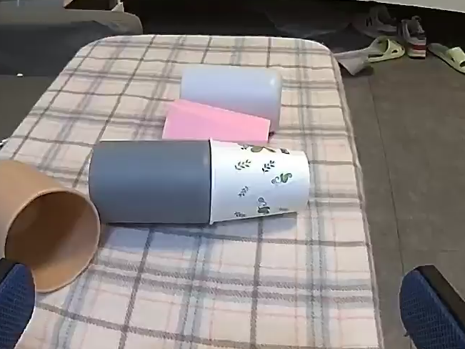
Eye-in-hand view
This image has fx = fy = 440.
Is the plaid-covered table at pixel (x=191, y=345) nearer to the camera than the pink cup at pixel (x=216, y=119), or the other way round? the plaid-covered table
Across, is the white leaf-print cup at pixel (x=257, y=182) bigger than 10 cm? no
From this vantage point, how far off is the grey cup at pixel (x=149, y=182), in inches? 13.5 in
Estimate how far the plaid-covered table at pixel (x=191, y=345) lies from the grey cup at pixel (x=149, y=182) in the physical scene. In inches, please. 5.1 in
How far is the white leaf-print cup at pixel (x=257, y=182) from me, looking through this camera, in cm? 34.7 cm
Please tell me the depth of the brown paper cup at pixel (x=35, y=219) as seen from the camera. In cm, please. 37.9 cm
